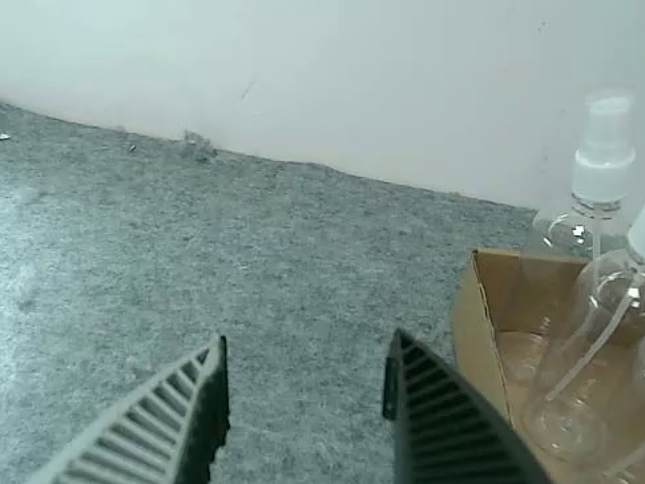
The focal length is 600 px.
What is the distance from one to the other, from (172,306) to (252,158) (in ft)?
0.63

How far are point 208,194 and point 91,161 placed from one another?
0.10 m

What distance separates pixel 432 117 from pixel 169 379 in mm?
383

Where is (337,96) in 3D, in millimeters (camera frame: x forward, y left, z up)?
(462, -11, 111)

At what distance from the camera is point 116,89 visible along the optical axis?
0.50 m

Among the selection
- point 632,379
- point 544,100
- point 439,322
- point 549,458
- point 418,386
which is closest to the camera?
point 418,386

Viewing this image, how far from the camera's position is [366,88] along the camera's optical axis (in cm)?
45.4

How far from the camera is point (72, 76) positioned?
50.0 centimetres

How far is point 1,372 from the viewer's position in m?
0.28

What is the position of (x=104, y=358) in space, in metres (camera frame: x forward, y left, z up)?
(0.298, 0.110, -0.059)

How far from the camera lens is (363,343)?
0.33 meters

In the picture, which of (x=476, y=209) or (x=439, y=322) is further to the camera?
(x=476, y=209)

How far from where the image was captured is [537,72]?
1.394ft

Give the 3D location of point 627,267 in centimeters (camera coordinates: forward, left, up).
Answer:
(23.5, -11.6, -1.0)

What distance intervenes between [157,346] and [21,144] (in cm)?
26.3

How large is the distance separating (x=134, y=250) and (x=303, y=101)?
18.2 centimetres

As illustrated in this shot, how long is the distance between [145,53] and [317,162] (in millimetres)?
162

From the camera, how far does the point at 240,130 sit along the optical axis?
49.4 centimetres

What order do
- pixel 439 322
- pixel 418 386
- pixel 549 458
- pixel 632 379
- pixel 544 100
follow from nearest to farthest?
pixel 418 386 → pixel 632 379 → pixel 549 458 → pixel 439 322 → pixel 544 100

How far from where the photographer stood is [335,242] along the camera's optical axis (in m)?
0.41

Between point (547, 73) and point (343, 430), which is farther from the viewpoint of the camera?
point (547, 73)

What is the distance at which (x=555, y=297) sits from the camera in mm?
309

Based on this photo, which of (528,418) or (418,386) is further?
(528,418)
